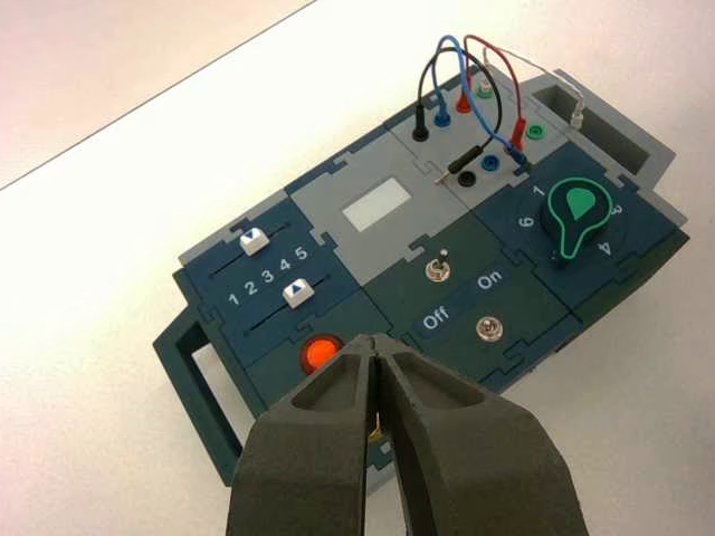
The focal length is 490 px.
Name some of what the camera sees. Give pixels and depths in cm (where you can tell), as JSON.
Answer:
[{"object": "red wire", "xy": [494, 47]}, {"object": "blue wire", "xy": [432, 70]}, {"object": "grey panel", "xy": [373, 168], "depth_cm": 38.9}]

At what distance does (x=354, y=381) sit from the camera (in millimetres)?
103

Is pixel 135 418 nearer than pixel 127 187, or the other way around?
pixel 135 418

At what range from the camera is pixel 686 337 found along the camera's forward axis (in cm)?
39.3

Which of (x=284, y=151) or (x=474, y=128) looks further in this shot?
(x=284, y=151)

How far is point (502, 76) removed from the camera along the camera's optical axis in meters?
0.413

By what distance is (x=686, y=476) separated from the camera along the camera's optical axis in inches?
13.91

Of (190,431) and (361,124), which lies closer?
(190,431)

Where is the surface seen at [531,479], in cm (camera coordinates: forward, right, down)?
(7.1, 2.5, 3.1)

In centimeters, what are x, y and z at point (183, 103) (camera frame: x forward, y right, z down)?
(56.6, -20.6, -19.6)

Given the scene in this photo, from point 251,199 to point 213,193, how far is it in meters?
0.044

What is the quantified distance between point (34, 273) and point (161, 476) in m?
0.263

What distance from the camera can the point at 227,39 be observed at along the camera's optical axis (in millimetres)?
581

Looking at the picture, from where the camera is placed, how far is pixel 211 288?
14.15 inches

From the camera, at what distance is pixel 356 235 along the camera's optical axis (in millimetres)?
366

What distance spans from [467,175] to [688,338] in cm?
22.2

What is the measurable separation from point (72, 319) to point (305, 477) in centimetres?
48.0

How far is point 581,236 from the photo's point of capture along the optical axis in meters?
0.322
